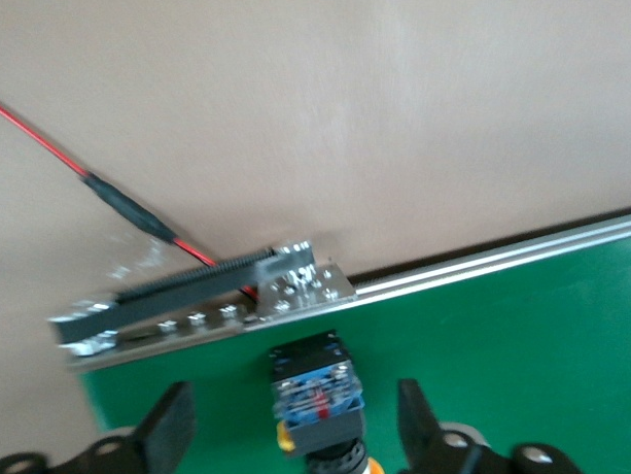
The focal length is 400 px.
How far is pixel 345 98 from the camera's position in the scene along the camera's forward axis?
0.24 m

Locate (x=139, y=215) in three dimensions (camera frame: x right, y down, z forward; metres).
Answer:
(-0.100, -0.012, 0.228)

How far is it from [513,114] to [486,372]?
6.37 inches

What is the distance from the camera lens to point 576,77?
0.836ft

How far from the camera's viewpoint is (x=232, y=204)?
24.0 cm

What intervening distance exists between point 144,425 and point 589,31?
0.32 meters

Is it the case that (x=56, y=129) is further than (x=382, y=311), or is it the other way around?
(x=56, y=129)

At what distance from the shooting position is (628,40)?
0.26 meters

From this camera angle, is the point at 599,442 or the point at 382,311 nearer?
the point at 382,311

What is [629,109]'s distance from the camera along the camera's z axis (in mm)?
264

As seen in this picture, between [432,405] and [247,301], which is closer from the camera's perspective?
[432,405]

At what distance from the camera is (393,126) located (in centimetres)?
24.5

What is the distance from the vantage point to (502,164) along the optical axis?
260 millimetres

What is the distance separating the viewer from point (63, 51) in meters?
0.21

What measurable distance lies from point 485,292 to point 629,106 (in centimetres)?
18.3

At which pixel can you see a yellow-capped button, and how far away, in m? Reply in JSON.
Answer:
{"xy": [316, 398], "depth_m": 0.161}

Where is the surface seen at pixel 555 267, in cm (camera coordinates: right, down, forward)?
(12.4, 1.6, 20.2)

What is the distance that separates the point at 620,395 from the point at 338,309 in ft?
0.57
